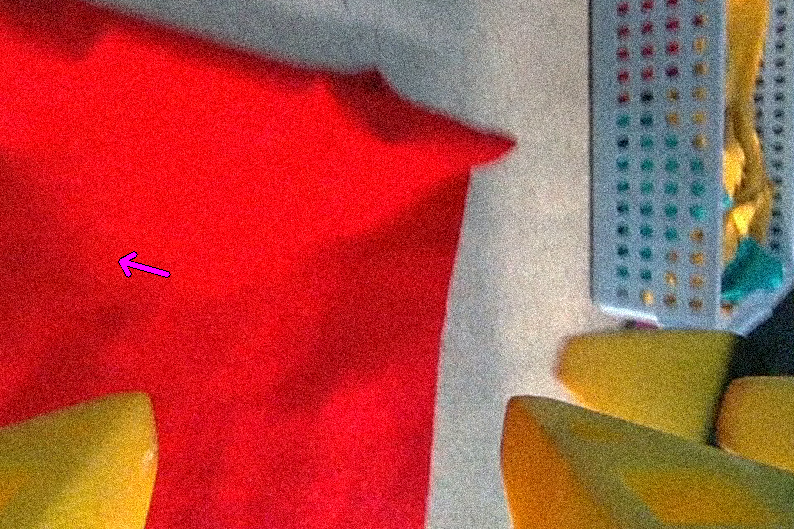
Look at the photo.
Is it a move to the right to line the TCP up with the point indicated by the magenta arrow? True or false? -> false
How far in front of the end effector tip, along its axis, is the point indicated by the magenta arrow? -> 0.080 m
